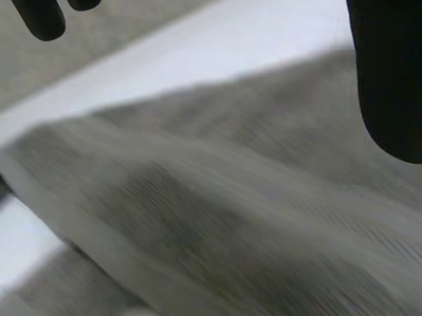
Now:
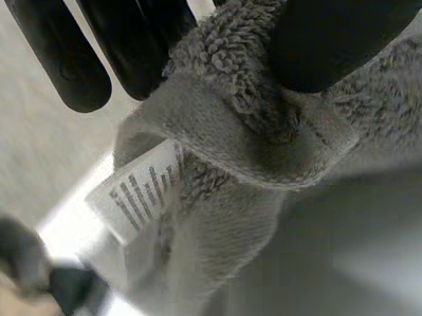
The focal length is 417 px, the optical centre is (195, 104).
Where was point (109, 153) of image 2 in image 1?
[48, 88]
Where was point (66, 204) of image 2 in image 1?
out of view
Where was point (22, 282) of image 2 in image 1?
out of view
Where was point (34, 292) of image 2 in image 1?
out of view
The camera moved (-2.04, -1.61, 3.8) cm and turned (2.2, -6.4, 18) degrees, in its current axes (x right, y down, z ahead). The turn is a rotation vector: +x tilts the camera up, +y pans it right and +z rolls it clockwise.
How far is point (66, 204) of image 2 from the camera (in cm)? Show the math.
Match in image 1: out of view, so can't triangulate
Estimated depth ≈ 64.4 cm
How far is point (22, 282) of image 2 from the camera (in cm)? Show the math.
Match in image 1: out of view, so can't triangulate
Estimated depth ≈ 38.7 cm
